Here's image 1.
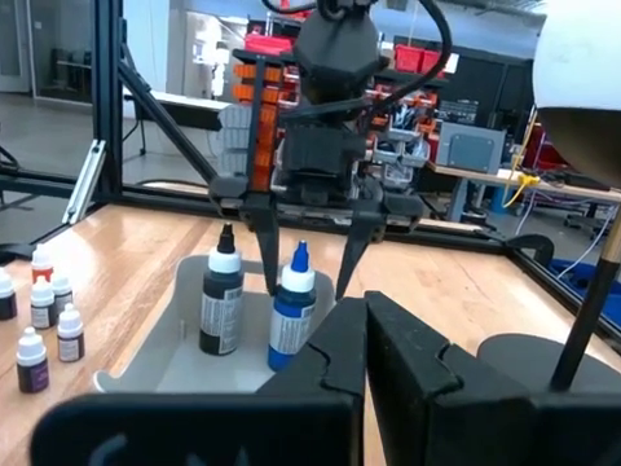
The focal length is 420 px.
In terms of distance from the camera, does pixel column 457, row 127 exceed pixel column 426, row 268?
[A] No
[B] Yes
[B] Yes
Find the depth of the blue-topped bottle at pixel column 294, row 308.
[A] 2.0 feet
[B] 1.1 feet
[B] 1.1 feet
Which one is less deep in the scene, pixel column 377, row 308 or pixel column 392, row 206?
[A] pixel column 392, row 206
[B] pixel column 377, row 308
[B] pixel column 377, row 308
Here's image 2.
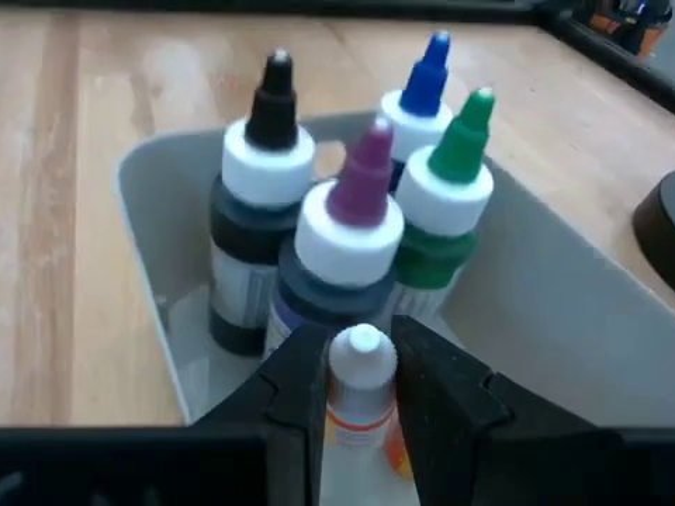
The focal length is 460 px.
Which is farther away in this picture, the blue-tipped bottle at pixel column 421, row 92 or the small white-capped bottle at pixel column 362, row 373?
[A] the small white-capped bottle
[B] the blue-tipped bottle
[B] the blue-tipped bottle
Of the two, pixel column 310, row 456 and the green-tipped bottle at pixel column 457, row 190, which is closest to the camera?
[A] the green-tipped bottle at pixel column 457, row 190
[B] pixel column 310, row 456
[B] pixel column 310, row 456
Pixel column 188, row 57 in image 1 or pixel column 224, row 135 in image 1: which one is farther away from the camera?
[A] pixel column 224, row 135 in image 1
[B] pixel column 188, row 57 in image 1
[B] pixel column 188, row 57 in image 1
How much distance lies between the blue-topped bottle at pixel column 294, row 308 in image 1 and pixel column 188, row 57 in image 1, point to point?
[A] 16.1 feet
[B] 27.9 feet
[A] 16.1 feet
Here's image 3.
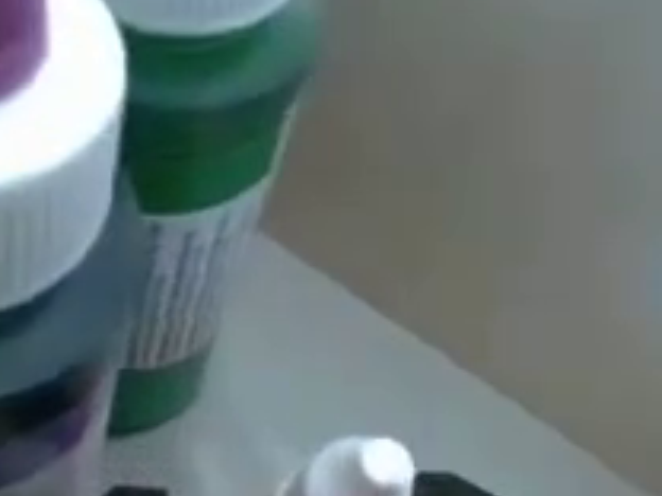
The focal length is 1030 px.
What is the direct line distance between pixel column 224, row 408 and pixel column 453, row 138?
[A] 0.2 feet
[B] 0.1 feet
[A] 0.2 feet
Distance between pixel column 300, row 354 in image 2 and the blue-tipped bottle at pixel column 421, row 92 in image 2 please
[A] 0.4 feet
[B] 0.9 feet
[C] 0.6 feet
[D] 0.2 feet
[A] 0.4 feet
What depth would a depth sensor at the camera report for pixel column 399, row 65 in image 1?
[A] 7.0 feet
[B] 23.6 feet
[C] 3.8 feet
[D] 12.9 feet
[A] 7.0 feet
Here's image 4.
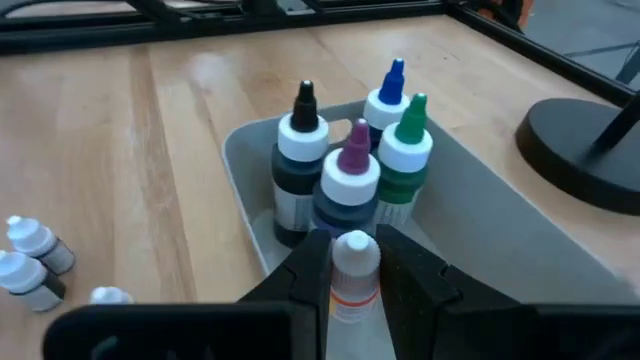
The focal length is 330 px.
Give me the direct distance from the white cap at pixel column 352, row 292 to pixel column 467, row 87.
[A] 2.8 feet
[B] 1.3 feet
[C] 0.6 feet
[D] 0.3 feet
[B] 1.3 feet
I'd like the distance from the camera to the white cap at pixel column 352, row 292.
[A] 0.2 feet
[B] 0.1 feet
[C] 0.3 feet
[C] 0.3 feet
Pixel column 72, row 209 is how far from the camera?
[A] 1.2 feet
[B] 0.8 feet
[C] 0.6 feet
[B] 0.8 feet
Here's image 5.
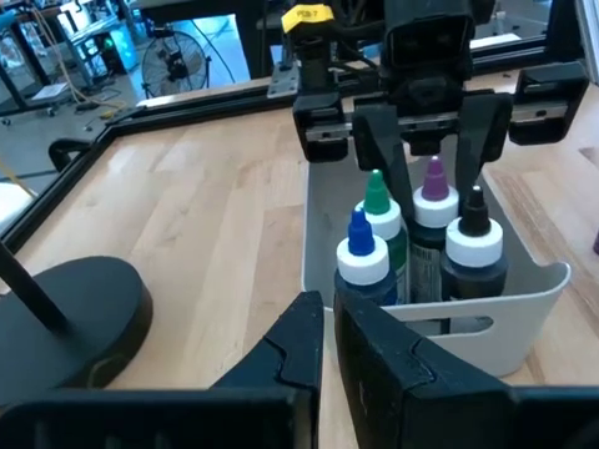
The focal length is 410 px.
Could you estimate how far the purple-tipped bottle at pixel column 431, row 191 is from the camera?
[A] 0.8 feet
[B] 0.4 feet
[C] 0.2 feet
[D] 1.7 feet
[A] 0.8 feet
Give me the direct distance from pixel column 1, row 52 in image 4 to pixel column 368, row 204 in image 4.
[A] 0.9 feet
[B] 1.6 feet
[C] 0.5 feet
[B] 1.6 feet
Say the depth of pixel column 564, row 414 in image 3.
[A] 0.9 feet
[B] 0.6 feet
[B] 0.6 feet
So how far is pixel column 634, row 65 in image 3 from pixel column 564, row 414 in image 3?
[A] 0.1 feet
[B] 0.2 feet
[B] 0.2 feet
